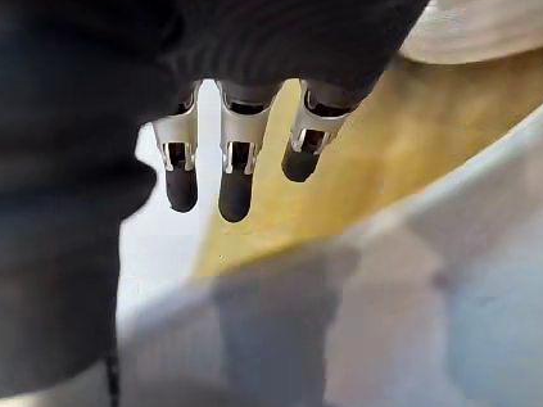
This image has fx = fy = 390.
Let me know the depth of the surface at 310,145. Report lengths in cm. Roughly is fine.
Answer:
~13 cm
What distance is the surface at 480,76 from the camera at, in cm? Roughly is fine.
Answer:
~17 cm
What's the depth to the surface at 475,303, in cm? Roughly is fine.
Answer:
~13 cm
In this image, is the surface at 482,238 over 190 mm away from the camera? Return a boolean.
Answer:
false
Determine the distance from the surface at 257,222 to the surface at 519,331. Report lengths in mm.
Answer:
~113 mm
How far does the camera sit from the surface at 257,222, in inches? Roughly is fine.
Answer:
~8 in
